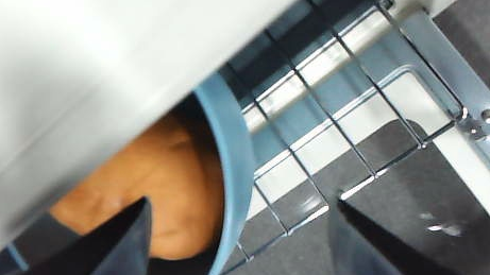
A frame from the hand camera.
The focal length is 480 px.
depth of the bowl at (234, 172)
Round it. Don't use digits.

six inches

